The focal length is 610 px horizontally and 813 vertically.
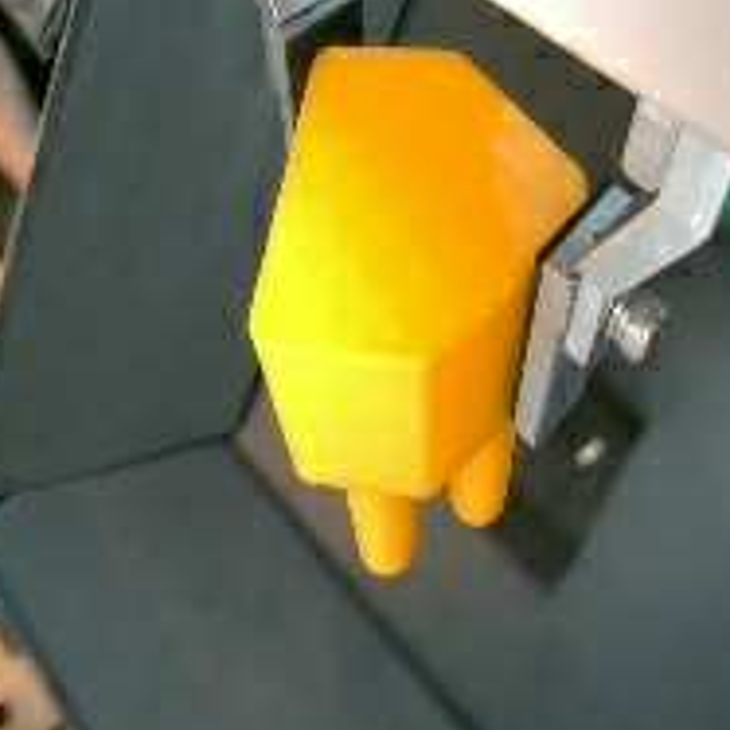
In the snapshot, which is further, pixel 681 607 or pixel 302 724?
pixel 302 724

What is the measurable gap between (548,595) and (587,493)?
0.196 ft

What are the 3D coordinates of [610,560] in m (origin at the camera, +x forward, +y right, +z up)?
(0.411, 0.172, -0.102)

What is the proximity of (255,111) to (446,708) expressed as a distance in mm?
385

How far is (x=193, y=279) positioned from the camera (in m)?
0.527

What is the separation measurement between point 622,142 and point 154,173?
0.353m

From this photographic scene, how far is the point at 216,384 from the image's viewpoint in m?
0.560

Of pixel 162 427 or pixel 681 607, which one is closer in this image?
pixel 681 607

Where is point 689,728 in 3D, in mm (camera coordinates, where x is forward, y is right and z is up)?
(386, 217, -182)

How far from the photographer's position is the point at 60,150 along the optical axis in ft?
1.596

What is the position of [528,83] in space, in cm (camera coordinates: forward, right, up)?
(43.9, 11.9, 15.2)

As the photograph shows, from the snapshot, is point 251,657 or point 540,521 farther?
point 251,657

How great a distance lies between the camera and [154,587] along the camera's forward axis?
0.520m

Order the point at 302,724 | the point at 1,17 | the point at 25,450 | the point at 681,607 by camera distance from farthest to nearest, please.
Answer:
the point at 1,17 → the point at 25,450 → the point at 302,724 → the point at 681,607

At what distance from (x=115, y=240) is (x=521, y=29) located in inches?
13.44

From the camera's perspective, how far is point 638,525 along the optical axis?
402 millimetres

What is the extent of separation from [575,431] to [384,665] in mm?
208

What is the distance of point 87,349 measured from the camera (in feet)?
1.765

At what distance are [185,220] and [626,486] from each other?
374 millimetres

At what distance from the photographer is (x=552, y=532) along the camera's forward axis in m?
0.418

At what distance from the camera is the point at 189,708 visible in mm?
473

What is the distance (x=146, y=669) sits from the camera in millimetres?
489

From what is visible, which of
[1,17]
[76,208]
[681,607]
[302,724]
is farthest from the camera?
[1,17]
